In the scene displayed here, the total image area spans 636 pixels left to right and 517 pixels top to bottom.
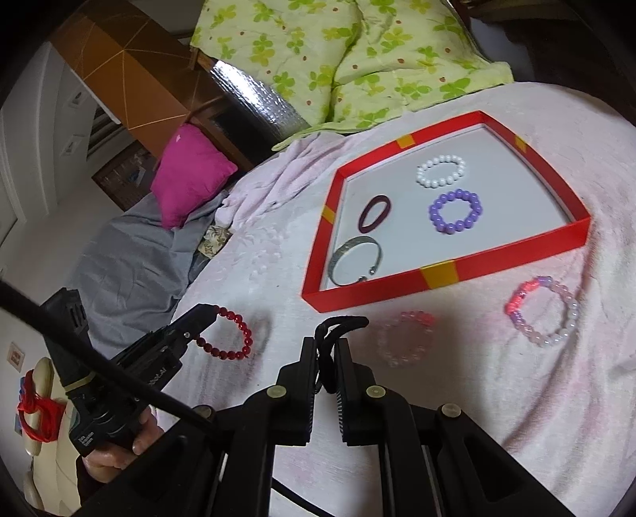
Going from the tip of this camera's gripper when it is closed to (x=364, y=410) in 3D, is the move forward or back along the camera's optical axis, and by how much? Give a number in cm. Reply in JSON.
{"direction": "back", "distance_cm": 5.5}

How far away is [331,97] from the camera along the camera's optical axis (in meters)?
0.708

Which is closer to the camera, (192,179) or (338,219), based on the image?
(338,219)

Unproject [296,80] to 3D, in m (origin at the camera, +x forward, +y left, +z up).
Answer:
(0.679, 0.095, 0.744)

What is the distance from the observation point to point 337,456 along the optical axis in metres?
0.149

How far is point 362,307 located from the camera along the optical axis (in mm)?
219

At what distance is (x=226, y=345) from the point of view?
0.329 meters

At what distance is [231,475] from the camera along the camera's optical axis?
0.042 metres

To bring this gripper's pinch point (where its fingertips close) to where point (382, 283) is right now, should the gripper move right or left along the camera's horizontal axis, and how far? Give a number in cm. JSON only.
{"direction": "right", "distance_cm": 4.7}

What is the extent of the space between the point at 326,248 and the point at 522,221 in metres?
0.215

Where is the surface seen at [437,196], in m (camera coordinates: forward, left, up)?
(0.234, -0.125, 0.091)

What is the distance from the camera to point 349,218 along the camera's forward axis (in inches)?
12.38

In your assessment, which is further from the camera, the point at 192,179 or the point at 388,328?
the point at 192,179

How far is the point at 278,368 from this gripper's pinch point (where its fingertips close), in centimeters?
13.4

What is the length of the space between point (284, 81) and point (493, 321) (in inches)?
39.89

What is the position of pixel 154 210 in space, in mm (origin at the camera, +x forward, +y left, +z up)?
(871, 748, 314)

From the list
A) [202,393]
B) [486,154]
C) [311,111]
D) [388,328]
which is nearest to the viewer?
[388,328]

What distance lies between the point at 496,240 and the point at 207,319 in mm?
263

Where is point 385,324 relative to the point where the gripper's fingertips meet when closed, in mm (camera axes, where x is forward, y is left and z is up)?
(63, -51, 0)

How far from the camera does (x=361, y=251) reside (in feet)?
0.848

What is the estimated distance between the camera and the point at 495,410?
0.104m

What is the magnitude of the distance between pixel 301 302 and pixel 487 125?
371 mm

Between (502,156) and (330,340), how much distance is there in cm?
28.8

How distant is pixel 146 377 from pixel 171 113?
3.702 feet

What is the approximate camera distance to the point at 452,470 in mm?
44

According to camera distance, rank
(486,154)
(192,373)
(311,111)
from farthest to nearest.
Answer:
(311,111) > (192,373) > (486,154)

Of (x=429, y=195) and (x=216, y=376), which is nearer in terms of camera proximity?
(x=429, y=195)
